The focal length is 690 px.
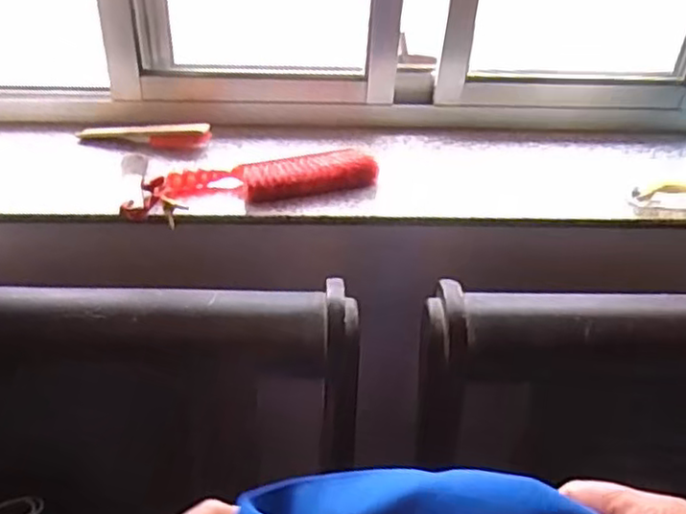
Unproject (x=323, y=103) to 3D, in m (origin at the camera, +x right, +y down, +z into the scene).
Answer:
(-0.031, -0.246, 1.097)

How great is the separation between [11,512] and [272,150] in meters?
0.607

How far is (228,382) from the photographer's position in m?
0.847

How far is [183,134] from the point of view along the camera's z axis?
3.343 feet

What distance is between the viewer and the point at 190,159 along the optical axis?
1.015 meters

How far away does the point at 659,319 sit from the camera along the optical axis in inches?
32.84

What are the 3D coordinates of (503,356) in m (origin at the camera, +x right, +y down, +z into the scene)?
(0.189, 0.118, 0.823)

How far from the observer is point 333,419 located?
2.720 feet

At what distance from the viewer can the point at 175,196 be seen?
0.919 m

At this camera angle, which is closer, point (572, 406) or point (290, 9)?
point (572, 406)

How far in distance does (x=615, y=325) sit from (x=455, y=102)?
0.446m

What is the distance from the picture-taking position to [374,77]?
106.7 centimetres

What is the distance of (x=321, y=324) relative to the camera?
80.2 centimetres

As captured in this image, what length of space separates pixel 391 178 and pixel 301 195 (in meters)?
0.140

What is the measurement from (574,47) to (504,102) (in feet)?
0.629

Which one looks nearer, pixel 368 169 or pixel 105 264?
pixel 368 169

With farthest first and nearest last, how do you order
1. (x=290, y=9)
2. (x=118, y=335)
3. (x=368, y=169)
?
(x=290, y=9) → (x=368, y=169) → (x=118, y=335)

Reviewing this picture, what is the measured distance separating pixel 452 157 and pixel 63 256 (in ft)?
2.025

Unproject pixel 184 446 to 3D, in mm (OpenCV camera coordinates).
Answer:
(-201, 240, 864)

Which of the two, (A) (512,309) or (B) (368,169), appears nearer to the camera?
(A) (512,309)

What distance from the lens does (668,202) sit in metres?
0.946

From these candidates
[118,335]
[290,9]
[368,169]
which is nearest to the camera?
[118,335]

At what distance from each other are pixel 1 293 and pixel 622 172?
0.877 metres
